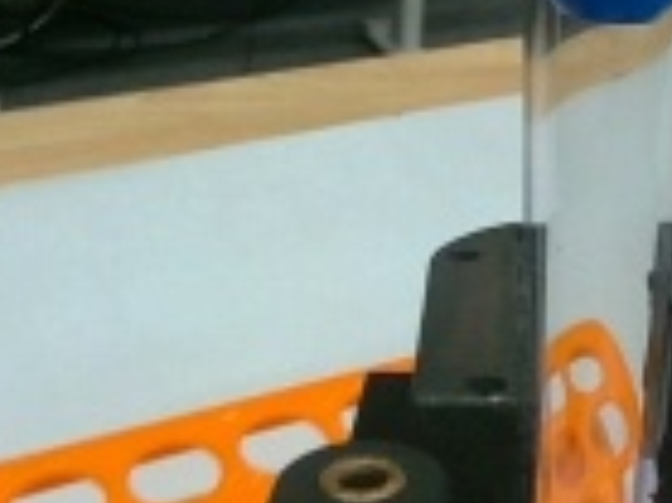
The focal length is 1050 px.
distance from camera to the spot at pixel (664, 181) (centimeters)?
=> 7.0 centimeters
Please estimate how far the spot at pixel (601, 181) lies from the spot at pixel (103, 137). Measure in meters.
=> 0.417 meters
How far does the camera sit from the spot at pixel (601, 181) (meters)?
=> 0.070 meters
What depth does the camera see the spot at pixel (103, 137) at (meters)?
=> 0.469 meters
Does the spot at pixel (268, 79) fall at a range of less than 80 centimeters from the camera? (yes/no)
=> yes
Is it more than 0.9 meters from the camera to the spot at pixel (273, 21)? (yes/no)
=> yes
